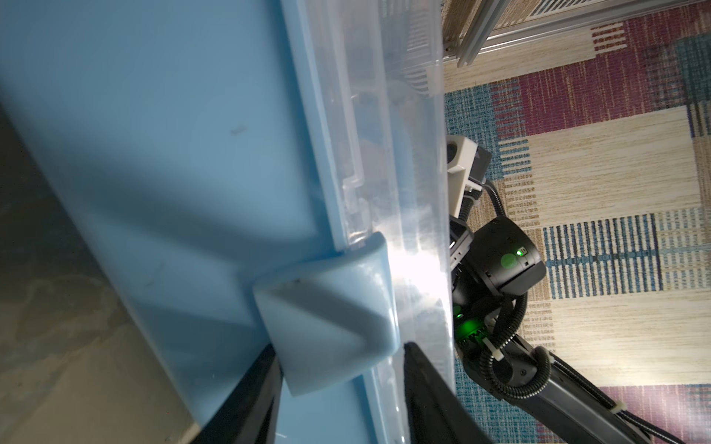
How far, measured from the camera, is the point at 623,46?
1.772 ft

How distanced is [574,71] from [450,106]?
269mm

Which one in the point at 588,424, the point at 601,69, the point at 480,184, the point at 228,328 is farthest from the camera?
the point at 601,69

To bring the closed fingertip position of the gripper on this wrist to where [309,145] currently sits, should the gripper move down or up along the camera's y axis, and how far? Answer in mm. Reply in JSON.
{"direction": "up", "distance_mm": 69}

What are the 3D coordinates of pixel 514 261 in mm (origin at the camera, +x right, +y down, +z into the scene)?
(175, 44, 250)

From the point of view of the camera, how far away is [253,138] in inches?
2.55

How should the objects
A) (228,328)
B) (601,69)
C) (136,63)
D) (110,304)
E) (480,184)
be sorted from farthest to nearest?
(601,69), (480,184), (110,304), (228,328), (136,63)

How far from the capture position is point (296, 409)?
0.314ft

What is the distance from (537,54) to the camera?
56.9 centimetres

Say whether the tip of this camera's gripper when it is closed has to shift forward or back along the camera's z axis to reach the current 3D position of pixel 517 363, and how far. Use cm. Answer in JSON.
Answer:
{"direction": "forward", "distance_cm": 15.9}

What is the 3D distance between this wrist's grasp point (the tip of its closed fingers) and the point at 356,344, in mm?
13

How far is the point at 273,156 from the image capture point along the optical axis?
6.8 centimetres

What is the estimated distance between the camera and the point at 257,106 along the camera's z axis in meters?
0.063

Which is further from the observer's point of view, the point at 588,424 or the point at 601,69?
the point at 601,69

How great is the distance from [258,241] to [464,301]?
0.264 metres

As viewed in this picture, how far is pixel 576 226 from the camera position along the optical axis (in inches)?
22.27

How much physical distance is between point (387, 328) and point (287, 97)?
7.6 cm

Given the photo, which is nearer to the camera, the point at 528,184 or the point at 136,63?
the point at 136,63

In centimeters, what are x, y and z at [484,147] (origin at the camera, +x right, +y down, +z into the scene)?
(34.4, -15.2, 59.4)

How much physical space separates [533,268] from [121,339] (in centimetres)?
33.5

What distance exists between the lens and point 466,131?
60.2 cm

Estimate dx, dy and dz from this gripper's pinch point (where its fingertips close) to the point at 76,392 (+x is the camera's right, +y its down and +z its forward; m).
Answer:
(-0.116, 0.023, 0.016)

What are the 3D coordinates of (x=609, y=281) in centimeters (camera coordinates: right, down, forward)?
(60.4, 14.0, 55.8)

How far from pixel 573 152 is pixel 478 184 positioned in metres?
0.521

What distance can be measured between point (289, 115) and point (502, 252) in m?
0.263

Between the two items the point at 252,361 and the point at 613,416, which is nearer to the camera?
the point at 252,361

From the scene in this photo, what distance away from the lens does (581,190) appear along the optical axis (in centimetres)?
56.1
